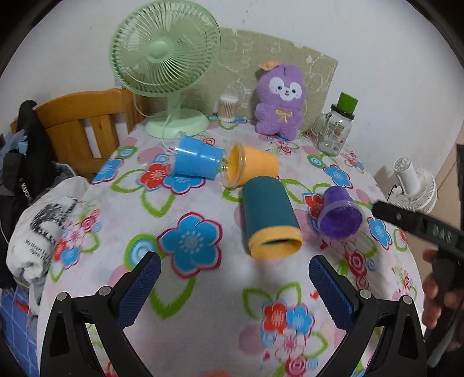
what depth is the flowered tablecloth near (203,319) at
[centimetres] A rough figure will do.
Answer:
The picture puts the flowered tablecloth near (203,319) at a depth of 16 cm.
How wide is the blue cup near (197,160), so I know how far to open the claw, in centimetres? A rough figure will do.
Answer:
For the blue cup near (197,160), the width is 7 cm.
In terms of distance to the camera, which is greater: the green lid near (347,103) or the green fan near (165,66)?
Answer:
Of the green lid near (347,103) and the green fan near (165,66), the camera is farther from the green lid.
